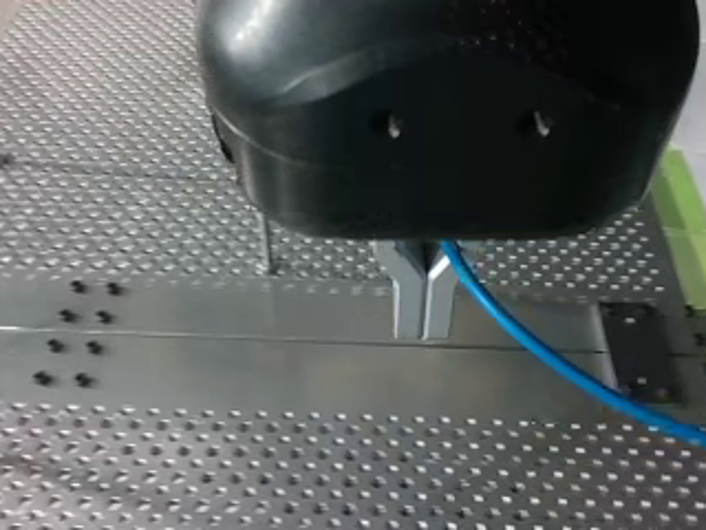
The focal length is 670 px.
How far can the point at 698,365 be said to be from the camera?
0.55 meters

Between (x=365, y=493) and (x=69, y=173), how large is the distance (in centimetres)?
43.3

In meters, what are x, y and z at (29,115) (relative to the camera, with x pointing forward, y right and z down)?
(0.730, -0.344, -0.158)

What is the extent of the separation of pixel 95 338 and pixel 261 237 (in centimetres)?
16.9

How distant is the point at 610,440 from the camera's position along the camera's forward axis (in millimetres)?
501

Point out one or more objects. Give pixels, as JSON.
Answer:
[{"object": "blue cable", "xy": [603, 391]}]

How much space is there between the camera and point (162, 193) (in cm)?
66.1

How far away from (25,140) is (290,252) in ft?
1.03

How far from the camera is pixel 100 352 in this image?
54.0 cm

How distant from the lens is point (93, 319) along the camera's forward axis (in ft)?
1.84

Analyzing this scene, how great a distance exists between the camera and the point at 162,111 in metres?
0.74

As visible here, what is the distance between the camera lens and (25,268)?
23.35 inches

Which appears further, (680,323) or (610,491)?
(680,323)

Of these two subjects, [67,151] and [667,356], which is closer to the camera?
[667,356]

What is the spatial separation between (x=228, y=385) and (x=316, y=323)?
0.09m

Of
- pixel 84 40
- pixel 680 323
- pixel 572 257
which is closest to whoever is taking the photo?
pixel 680 323

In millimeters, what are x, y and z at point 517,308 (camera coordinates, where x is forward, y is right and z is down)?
(581, 143, 38)

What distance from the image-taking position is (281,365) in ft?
1.76
